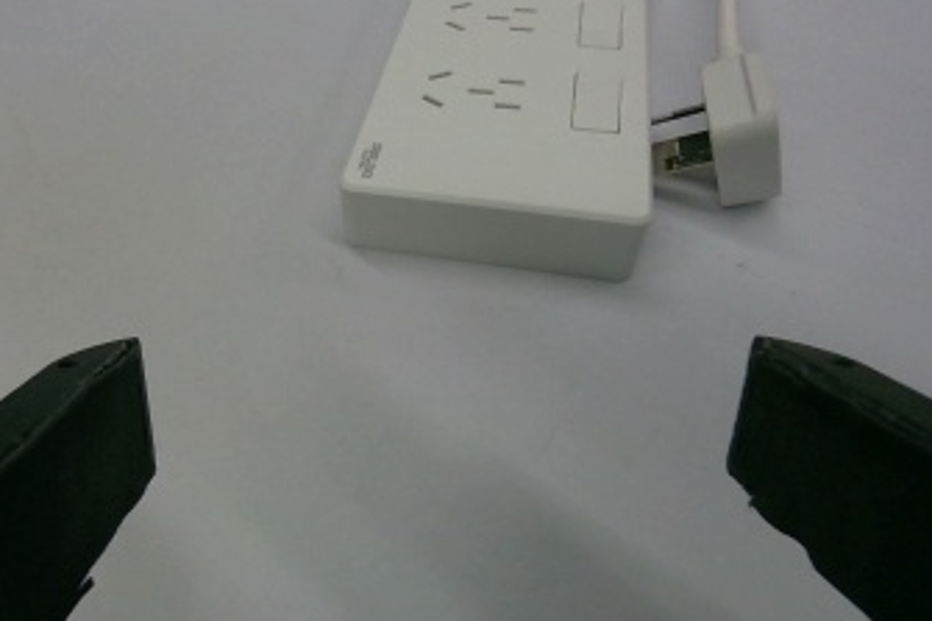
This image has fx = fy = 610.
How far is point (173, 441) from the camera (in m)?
0.156
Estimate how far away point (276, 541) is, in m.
0.139
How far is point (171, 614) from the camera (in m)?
0.132
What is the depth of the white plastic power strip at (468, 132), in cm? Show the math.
True size ≈ 8.4 cm
Opposite edges: (363, 132), (646, 132)
Size in pixels = 646 - 363 = 283 px
Distance = focal length · true size / size in pixels = 610 · 8.4 / 283 = 18.1 cm
